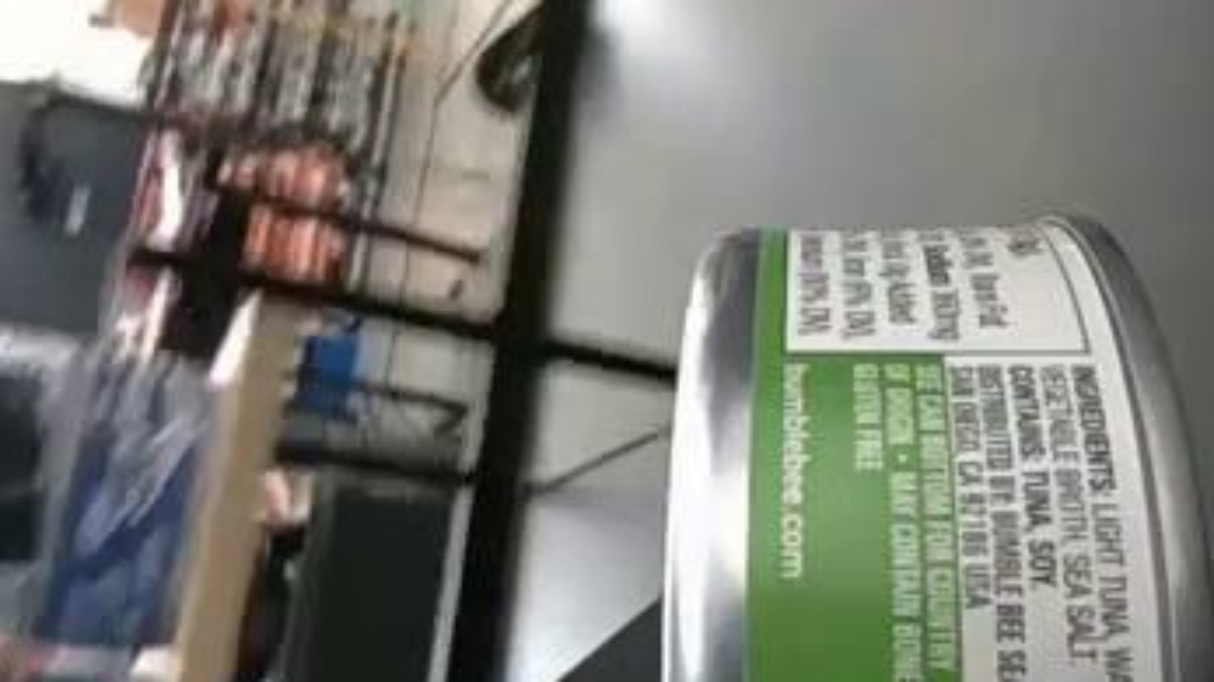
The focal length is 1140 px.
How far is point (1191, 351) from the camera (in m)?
0.216
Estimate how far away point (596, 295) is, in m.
0.511
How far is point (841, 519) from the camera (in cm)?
7.0
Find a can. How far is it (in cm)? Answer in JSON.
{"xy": [935, 655], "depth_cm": 6.7}
